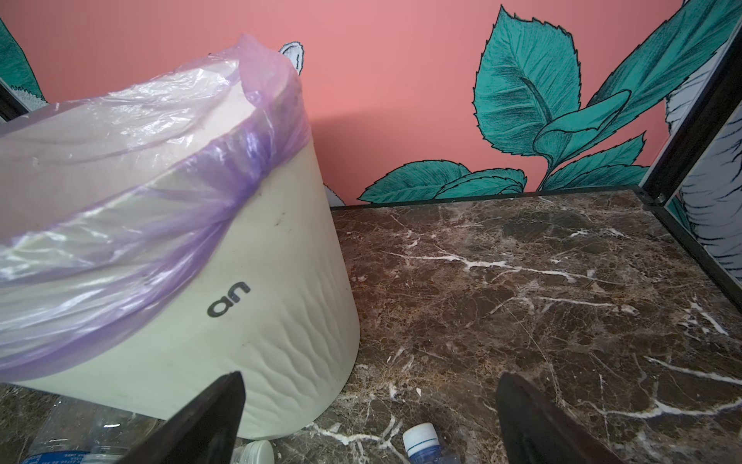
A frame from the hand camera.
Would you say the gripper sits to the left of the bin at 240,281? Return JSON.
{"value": false}
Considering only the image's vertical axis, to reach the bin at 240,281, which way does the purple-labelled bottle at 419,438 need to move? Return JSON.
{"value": "up"}
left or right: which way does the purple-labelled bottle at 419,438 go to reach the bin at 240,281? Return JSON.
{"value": "left"}
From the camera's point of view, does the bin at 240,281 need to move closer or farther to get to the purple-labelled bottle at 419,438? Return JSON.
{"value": "farther"}
